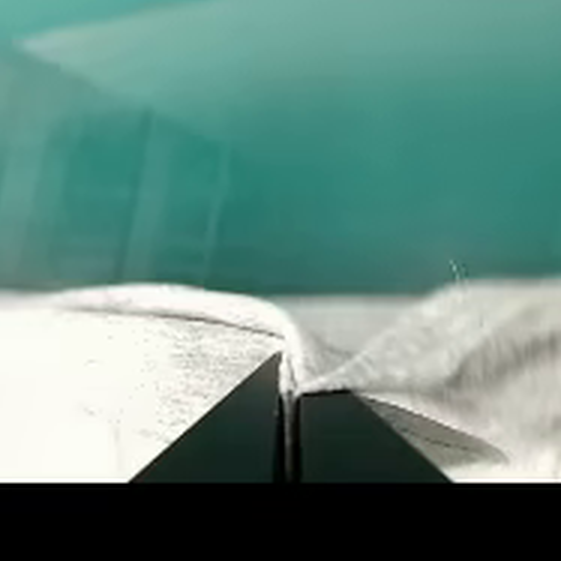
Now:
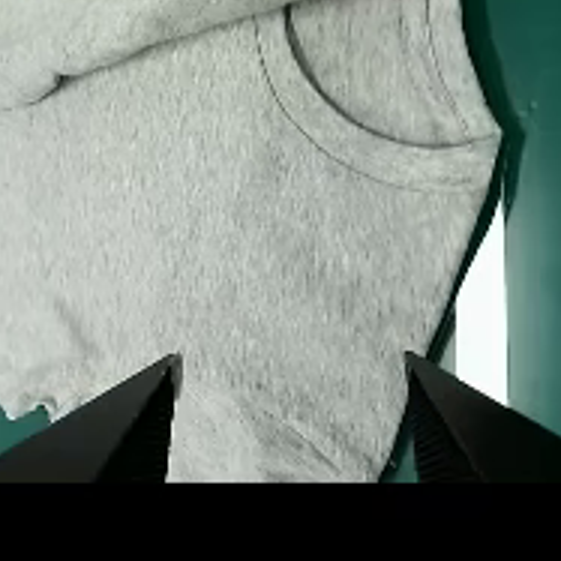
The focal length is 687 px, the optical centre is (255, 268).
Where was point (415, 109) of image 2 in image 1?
out of view
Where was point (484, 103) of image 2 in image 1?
out of view
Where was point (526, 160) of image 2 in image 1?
out of view
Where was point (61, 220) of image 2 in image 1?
out of view
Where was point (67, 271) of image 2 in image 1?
out of view
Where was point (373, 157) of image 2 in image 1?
out of view
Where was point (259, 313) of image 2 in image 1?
out of view
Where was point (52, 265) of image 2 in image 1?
out of view
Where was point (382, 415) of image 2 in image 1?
out of view
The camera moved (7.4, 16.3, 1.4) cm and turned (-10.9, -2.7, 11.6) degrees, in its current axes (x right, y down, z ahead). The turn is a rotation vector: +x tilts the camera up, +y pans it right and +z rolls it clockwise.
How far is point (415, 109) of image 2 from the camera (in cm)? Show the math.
In image 1: out of view, so can't triangulate
Depth by eye ~ 26.0 cm
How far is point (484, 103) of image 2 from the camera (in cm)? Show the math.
In image 1: out of view, so can't triangulate
Depth by eye ~ 24.4 cm
